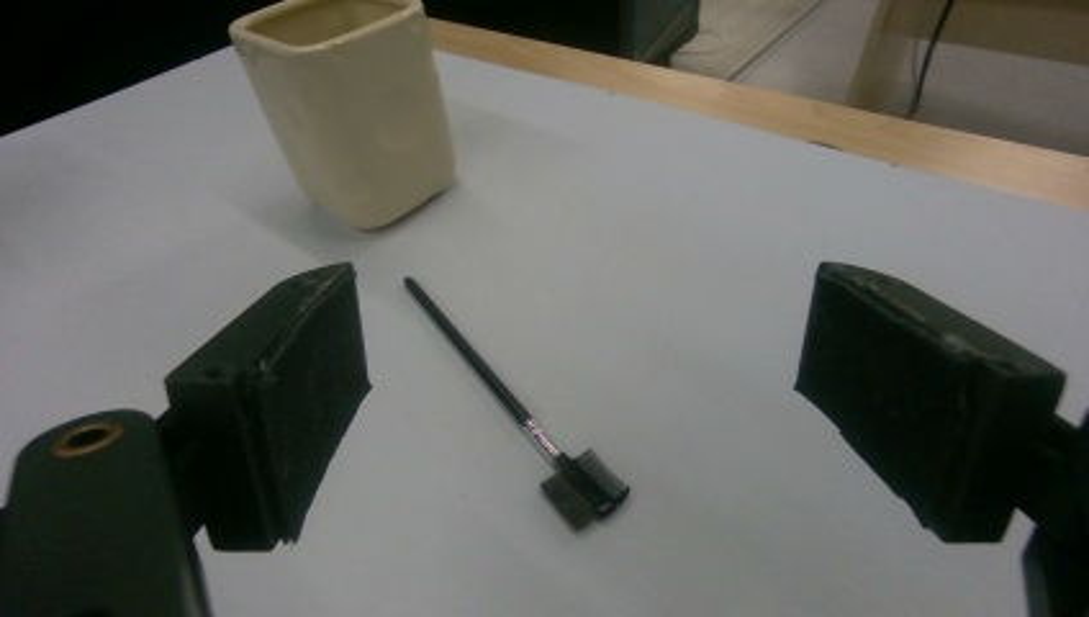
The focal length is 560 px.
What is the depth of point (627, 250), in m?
0.30
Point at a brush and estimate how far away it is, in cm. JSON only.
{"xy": [584, 489], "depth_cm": 20.6}
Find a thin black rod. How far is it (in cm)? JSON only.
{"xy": [489, 379], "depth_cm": 24.5}
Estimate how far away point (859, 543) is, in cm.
18.8
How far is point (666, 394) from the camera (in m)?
0.24
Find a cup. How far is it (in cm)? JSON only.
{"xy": [335, 55], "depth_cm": 25.6}
